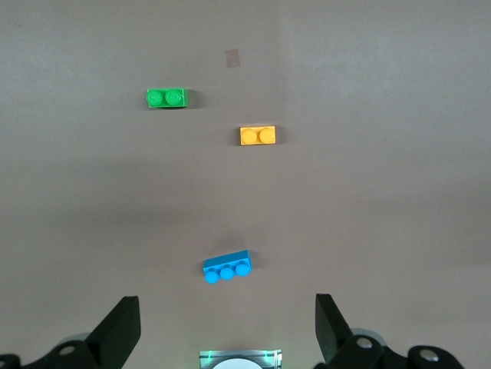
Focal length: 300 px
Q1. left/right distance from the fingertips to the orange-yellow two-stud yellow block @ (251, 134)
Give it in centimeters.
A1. Maybe 1.6 cm to the right.

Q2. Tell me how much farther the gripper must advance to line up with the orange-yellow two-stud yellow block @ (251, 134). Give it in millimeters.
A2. 376 mm ahead.

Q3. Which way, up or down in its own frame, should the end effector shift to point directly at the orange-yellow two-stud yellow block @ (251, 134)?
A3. For pointing at the orange-yellow two-stud yellow block @ (251, 134), the required vertical shift in the end effector's frame is up.

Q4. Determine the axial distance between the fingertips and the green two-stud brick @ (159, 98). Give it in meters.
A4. The green two-stud brick @ (159, 98) is 0.354 m ahead.

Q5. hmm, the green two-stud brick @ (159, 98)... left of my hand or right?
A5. Left for the green two-stud brick @ (159, 98).

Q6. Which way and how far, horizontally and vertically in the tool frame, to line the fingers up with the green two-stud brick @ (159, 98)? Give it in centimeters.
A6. Aligning the claw with the green two-stud brick @ (159, 98) in gripper coordinates takes 14.0 cm to the left and 18.3 cm up.

